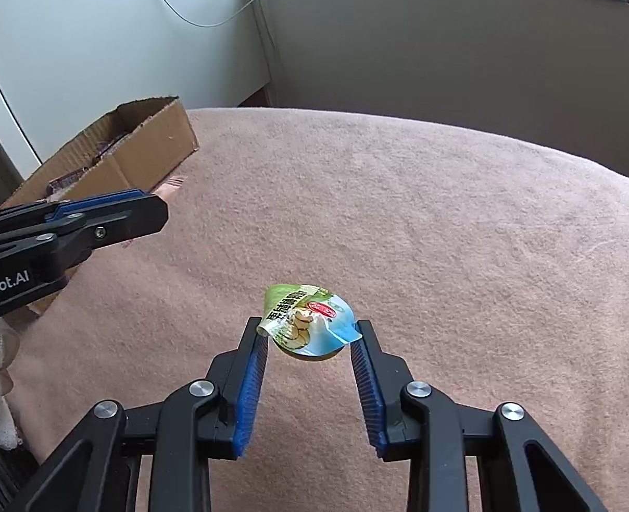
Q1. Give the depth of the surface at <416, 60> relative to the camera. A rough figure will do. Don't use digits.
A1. fifty-seven centimetres

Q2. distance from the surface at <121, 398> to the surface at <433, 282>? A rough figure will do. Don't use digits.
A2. nineteen centimetres

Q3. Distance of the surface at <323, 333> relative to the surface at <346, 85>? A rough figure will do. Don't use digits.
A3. seventy-four centimetres

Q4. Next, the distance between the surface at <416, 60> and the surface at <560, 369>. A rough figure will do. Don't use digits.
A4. sixty-six centimetres

